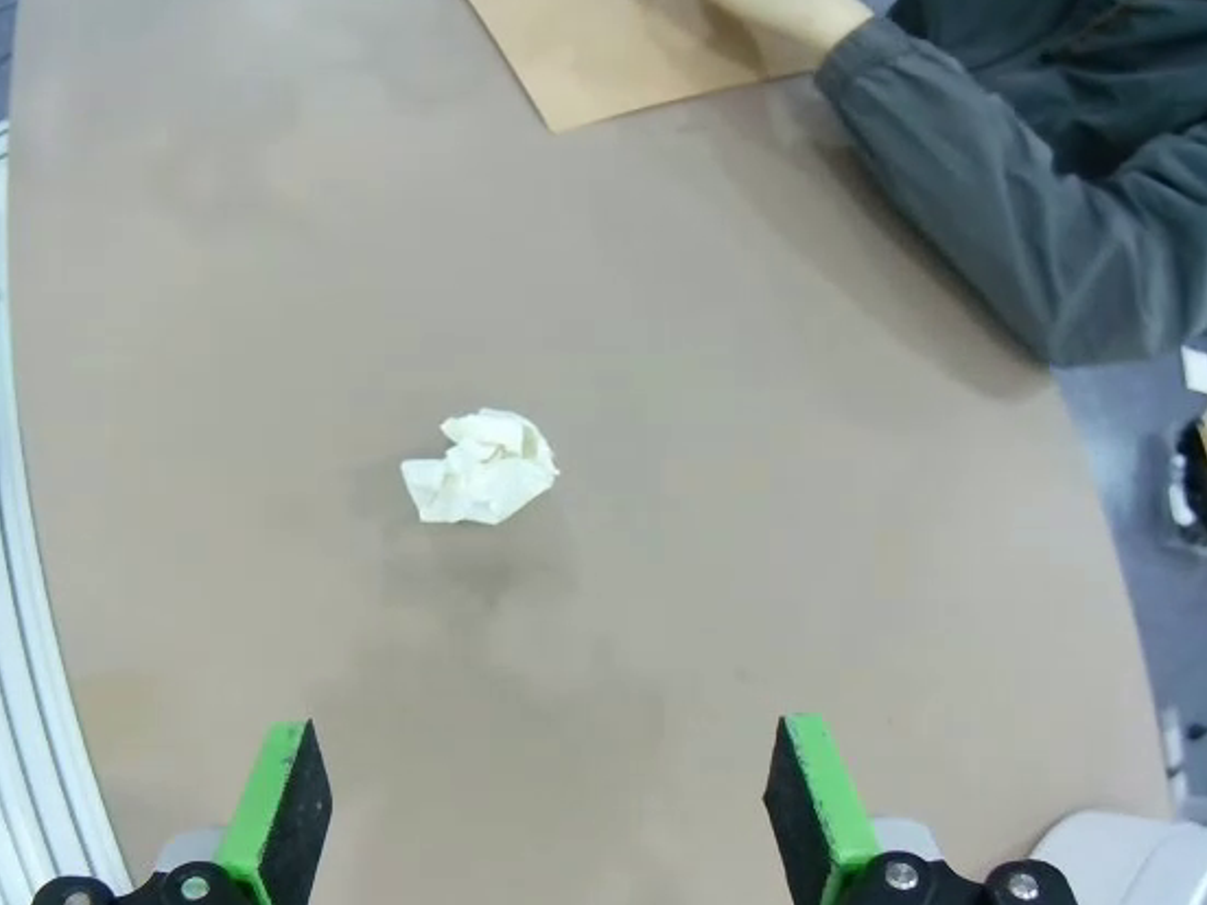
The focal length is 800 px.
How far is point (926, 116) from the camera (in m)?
0.368
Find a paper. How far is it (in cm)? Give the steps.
Position in the image: (499, 466)
Opposite edges: (413, 498), (543, 439)
Size in pixels = sqrt((543 - 413)**2 + (498 - 439)**2) = 143 px
Physical size ~ 6.4 cm
Distance = focal length * physical size / size in pixels = 800 * 6.4 / 143 = 35.8 cm
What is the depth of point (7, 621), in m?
0.462
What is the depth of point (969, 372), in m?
0.429
